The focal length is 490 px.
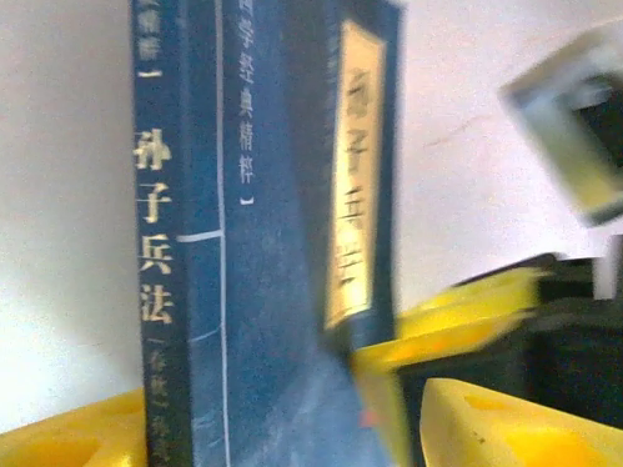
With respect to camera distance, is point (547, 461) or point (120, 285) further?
point (120, 285)

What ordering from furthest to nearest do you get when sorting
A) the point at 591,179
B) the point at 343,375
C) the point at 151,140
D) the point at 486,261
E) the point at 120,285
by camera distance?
the point at 486,261
the point at 343,375
the point at 120,285
the point at 591,179
the point at 151,140

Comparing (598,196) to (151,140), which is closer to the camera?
(151,140)

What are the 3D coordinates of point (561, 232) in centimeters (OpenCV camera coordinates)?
(13.3, 0.0, 26.4)

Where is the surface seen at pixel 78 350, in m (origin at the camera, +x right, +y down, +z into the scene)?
(-0.062, 0.031, 0.128)

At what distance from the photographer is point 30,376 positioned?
122 mm

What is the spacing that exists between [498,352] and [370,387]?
0.146ft

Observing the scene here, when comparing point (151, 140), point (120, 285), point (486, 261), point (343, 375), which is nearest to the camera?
point (151, 140)

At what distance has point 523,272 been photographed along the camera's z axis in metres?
0.165

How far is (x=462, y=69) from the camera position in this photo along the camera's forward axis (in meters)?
0.206

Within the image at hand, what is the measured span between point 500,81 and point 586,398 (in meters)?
0.153

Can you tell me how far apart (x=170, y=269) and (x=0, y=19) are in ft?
0.294

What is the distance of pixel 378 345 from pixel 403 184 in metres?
0.064

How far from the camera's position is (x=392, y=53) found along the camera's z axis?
0.180m

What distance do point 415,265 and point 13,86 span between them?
150 mm

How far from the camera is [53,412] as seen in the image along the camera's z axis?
12.6 cm

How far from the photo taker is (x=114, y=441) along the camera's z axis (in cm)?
6.8

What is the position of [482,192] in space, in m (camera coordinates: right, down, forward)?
(0.077, -0.018, 0.222)

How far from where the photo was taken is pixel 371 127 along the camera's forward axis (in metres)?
0.168

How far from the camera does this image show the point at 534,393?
121 mm

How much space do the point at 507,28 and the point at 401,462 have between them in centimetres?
18.9

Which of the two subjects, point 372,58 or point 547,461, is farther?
point 372,58

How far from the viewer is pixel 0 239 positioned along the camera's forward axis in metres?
0.115
